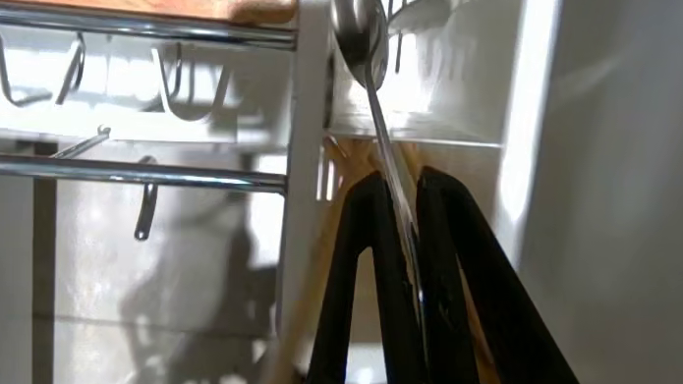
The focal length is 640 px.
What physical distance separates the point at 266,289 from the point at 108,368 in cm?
23.1

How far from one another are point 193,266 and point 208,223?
0.060 metres

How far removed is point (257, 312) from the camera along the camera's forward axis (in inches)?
32.42

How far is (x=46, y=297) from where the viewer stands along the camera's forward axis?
30.91 inches

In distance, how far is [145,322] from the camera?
0.811 m

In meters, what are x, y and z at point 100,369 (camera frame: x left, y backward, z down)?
(0.316, -0.818, 0.233)

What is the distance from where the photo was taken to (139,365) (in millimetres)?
822

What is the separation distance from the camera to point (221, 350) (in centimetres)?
82.7

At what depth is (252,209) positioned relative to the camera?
2.621 feet

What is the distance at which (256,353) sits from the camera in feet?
2.753

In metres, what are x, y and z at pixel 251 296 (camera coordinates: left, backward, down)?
(0.120, -0.817, 0.136)

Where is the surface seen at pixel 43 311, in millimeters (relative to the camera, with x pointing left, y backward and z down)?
(374, -788, 151)

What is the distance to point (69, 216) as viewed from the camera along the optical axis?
77.5 cm

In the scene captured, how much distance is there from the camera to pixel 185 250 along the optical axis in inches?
31.32
